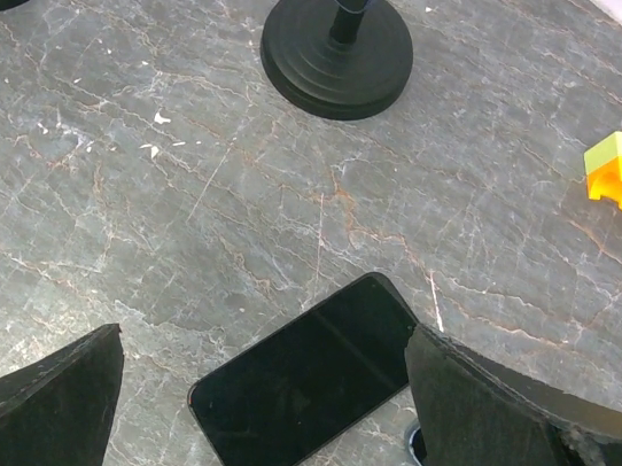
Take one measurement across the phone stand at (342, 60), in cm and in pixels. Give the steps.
True size ~ 11.0 cm
Edges: (262, 60), (412, 60)
Apparent size = 412 - 262 = 150 px
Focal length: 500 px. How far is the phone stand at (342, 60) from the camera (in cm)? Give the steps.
Depth = focal length * true size / apparent size = 500 * 11.0 / 150 = 36.7 cm
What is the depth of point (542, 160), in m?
0.367
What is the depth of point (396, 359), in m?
0.302
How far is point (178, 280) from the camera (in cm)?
31.0
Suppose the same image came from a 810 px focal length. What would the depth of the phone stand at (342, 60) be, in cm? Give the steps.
Depth = focal length * true size / apparent size = 810 * 11.0 / 150 = 59.4 cm
